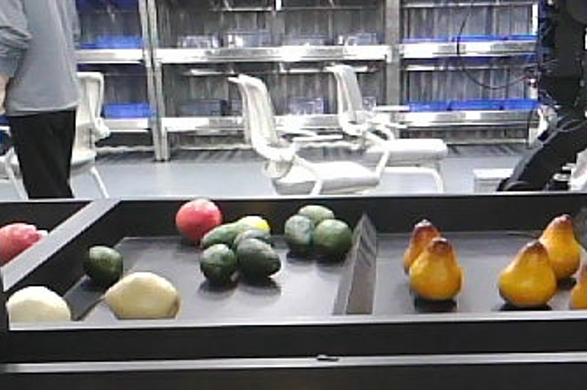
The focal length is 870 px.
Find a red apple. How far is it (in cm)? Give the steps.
Location: (197, 215)
Endpoints: (180, 232), (213, 204)
Apparent size = √((213 - 180)² + (232 - 204)²) = 43 px
Real size ≈ 7.8 cm
Depth = focal length · real size / apparent size = 870 · 7.8 / 43 = 157.8 cm
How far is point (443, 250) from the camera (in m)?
1.19
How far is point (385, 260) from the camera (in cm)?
143.1
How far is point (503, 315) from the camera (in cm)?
93.4
